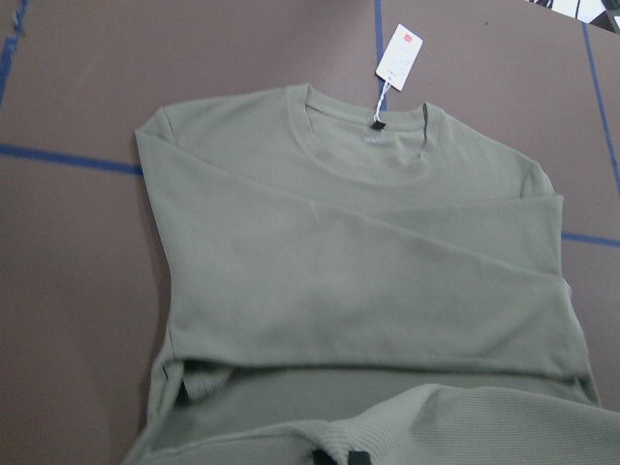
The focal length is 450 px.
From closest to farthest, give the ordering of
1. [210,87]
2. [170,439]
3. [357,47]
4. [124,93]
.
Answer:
[170,439]
[124,93]
[210,87]
[357,47]

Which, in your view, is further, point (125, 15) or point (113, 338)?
point (125, 15)

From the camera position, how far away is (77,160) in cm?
41.7

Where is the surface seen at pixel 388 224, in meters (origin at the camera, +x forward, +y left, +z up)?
(0.511, -0.089, 0.012)

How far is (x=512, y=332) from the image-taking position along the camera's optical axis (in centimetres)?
52.6

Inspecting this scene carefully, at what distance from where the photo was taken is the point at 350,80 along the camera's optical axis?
21.88 inches

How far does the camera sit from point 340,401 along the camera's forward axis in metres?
0.432

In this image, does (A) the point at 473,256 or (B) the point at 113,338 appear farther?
(A) the point at 473,256

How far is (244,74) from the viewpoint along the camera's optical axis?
50.5 centimetres

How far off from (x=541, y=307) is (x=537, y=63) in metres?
0.388

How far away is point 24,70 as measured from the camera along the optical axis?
42.4cm

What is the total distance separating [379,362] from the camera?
45.7 centimetres

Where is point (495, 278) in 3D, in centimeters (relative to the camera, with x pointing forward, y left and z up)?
(53.8, -22.1, -5.2)

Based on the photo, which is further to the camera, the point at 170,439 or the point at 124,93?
the point at 124,93

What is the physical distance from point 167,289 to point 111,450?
0.449 feet

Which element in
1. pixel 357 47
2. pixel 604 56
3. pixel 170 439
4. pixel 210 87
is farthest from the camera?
pixel 604 56

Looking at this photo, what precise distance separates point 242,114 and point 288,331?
0.236m

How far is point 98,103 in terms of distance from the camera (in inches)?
17.29

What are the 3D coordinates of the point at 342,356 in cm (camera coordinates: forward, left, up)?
(44.6, -3.2, -12.1)

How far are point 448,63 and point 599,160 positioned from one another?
0.280 metres

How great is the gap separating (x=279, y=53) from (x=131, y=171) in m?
0.227

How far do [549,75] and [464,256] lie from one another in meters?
0.372

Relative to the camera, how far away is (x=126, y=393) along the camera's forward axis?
1.231 feet
